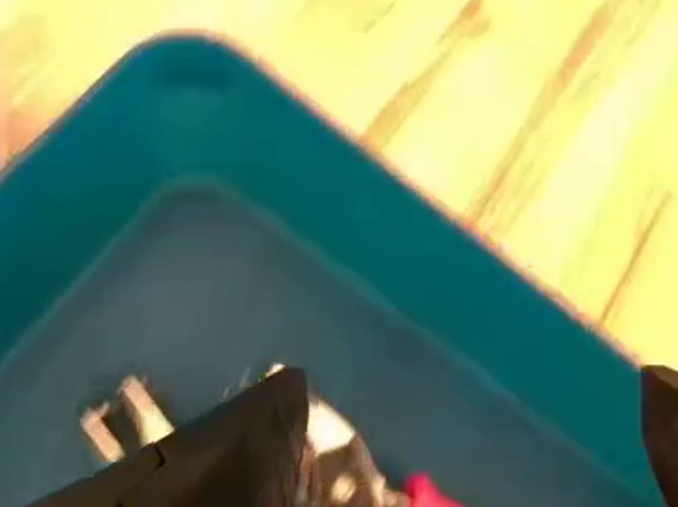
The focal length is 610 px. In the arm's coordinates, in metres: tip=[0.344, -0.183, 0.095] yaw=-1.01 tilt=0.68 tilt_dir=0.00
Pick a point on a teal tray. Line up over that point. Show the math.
Teal tray: at (193, 246)
Going straight down, the gripper lands at: (325, 398)
Error right in the image ≈ -0.044 m
Error up in the image ≈ 0.049 m
Image right, in the arm's axes = (cos(yaw), sin(yaw)) = (cos(-1.01), sin(-1.01)) = (0.532, -0.847)
Image up, in the arm's axes = (-sin(yaw), cos(yaw)) = (0.847, 0.532)
Move = error right × image right + error up × image up = -0.044 × (0.532, -0.847) + 0.049 × (0.847, 0.532) = (0.018, 0.063) m
Goal = tip + move = (0.344, -0.183) + (0.018, 0.063) = (0.362, -0.120) m
Distance to move = √(0.018² + 0.063²) = 0.066 m
Lined up before the move (within 0.02 m)? 0.066 ≥ 0.02, so no
